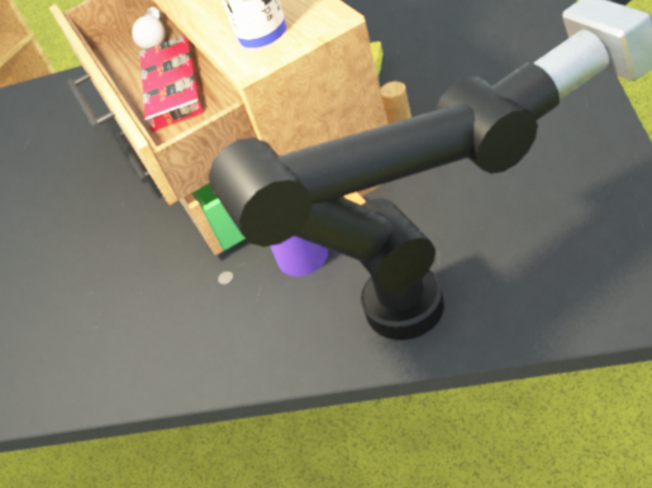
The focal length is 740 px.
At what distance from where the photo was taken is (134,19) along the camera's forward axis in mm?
1247

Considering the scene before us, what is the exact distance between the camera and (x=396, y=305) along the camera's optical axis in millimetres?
842

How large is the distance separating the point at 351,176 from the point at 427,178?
1.188 ft

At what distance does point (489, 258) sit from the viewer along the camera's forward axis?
3.002 feet

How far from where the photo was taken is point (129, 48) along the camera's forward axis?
1.209 meters

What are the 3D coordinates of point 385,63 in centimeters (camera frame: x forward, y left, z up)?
(123.5, -9.6, 29.6)

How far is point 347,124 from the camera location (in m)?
0.951

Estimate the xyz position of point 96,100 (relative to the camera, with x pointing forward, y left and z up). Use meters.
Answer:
(1.388, 0.438, 0.275)

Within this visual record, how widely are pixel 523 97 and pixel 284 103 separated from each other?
0.911 ft

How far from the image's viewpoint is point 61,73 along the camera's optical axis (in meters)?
1.493

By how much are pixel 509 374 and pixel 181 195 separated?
442 mm

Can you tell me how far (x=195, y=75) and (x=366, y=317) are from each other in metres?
0.462

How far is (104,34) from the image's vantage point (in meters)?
1.235

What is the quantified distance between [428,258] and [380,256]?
6.0 centimetres

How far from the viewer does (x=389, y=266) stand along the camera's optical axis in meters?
0.769

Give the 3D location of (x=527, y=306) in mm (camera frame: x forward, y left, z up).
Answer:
(857, -226, -71)

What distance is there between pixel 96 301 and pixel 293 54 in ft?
1.462

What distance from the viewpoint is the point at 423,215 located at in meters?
0.988
